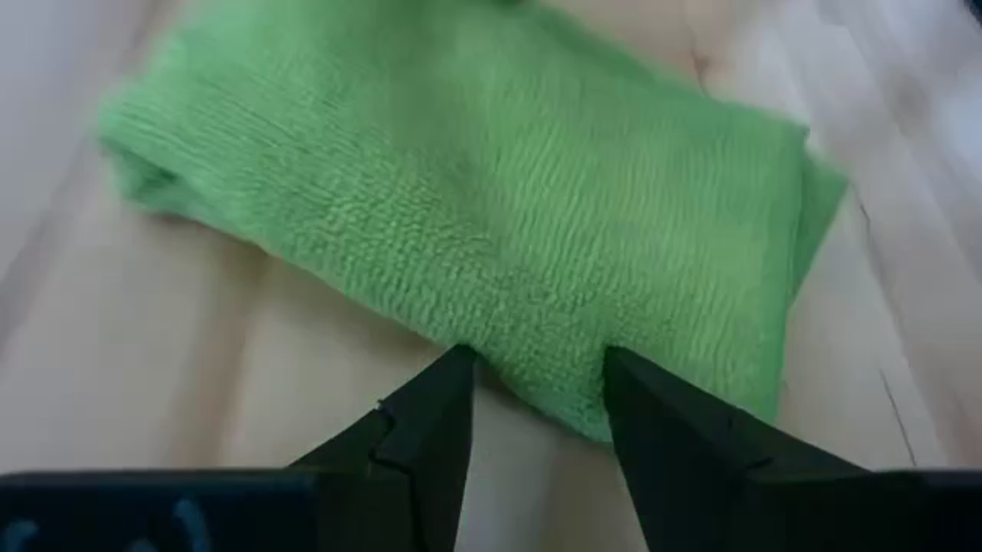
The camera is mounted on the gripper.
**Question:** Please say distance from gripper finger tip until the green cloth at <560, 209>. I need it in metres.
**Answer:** 0.038 metres.

